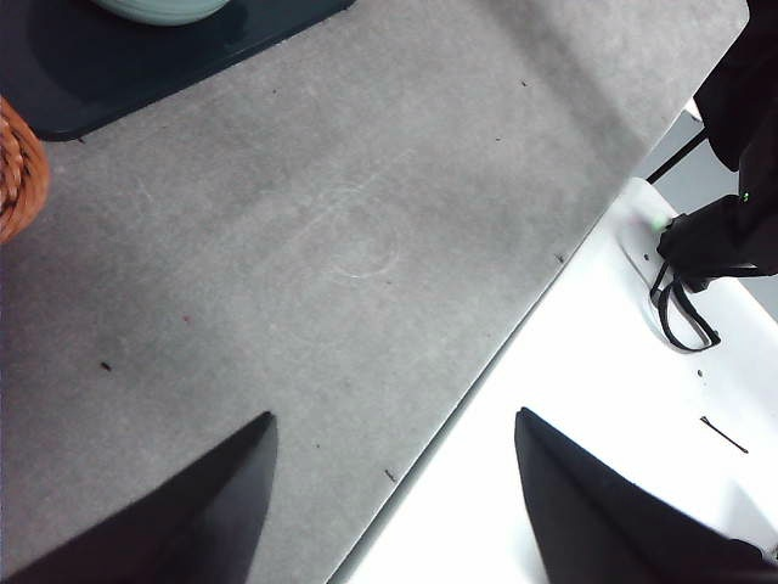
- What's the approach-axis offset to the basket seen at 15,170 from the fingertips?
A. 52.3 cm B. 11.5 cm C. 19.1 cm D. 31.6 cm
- B. 11.5 cm
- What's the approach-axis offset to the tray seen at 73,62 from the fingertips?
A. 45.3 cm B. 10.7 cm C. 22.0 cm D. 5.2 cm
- C. 22.0 cm
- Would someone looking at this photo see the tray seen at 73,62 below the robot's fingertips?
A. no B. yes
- A. no
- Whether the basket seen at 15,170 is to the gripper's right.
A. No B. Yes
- A. No
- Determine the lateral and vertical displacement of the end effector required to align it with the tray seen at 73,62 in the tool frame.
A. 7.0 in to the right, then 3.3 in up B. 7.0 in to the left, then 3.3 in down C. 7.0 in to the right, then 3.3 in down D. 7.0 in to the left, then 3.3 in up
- D. 7.0 in to the left, then 3.3 in up
